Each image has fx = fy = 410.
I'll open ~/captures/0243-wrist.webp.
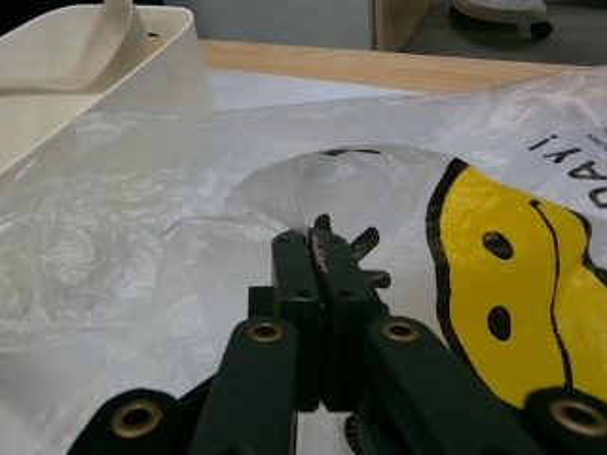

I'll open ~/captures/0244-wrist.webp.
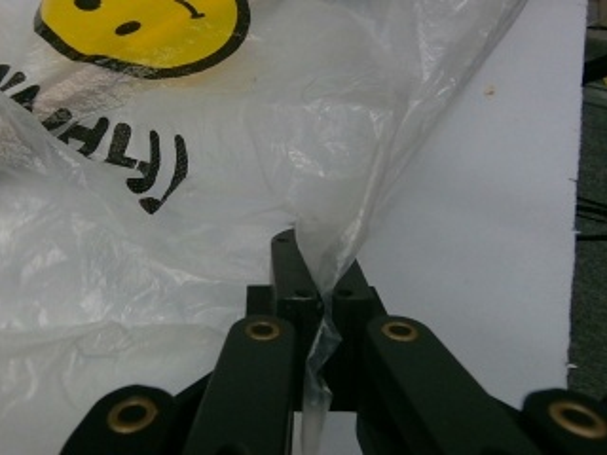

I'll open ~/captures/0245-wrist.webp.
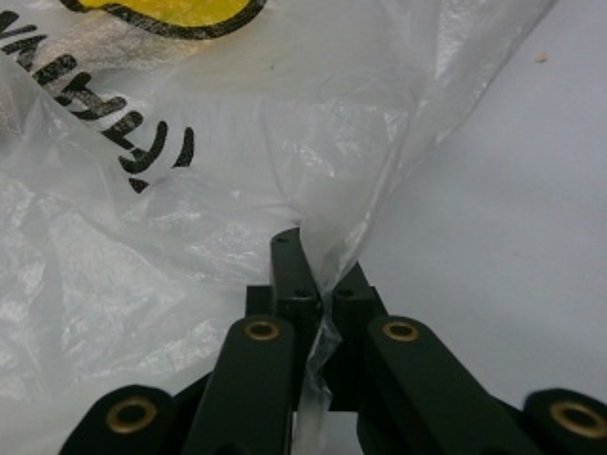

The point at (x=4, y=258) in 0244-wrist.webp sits 12.4 centimeters from the camera.
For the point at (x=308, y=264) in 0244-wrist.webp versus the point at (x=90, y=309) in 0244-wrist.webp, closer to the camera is the point at (x=308, y=264) in 0244-wrist.webp.
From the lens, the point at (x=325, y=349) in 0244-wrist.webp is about 7.7 centimeters away.
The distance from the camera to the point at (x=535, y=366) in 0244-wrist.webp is 13.1 centimeters.
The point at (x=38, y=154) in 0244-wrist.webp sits 15.6 centimeters from the camera.
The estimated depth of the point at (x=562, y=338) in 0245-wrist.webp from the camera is 12.6 centimeters.
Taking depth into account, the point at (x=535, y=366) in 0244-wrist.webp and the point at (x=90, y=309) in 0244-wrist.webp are 13.4 centimeters apart.
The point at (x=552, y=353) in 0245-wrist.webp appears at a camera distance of 12.4 centimeters.
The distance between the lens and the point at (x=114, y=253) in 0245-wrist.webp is 12.5 centimeters.
